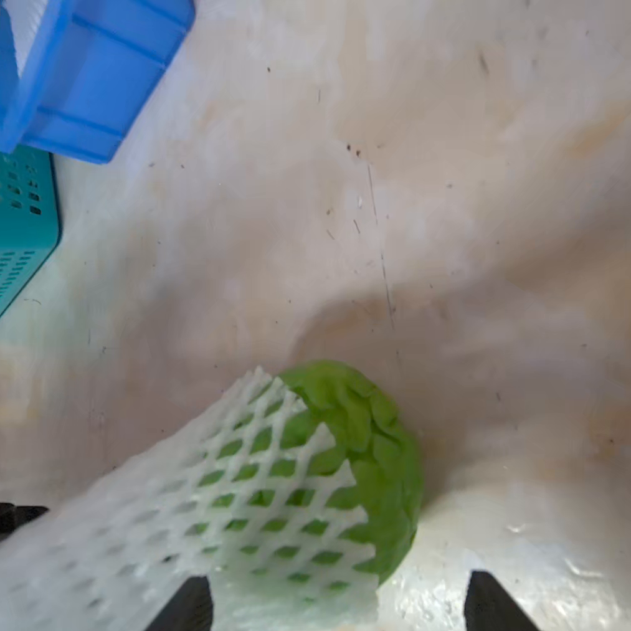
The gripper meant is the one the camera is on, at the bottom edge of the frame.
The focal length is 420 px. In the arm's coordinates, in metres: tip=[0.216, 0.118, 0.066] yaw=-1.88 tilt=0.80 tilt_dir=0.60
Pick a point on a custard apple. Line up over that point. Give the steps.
Custard apple: at (366, 454)
Going straight down, the gripper lands at: (420, 545)
Error right in the image: about -0.010 m
Error up in the image: about 0.027 m
Image right, in the arm's axes = (cos(yaw), sin(yaw)) = (cos(-1.88), sin(-1.88)) = (-0.304, -0.953)
Image up, in the arm's axes = (-sin(yaw), cos(yaw)) = (0.953, -0.304)
Move = error right * image right + error up * image up = -0.010 * (-0.304, -0.953) + 0.027 * (0.953, -0.304) = (0.029, 0.001) m
Target = tip + move = (0.216, 0.118) + (0.029, 0.001) = (0.245, 0.119) m
Length of the move = sqrt(0.029^2 + 0.001^2) = 0.029 m
Lined up before moving (within 0.02 m)? 0.029 >= 0.02, so no
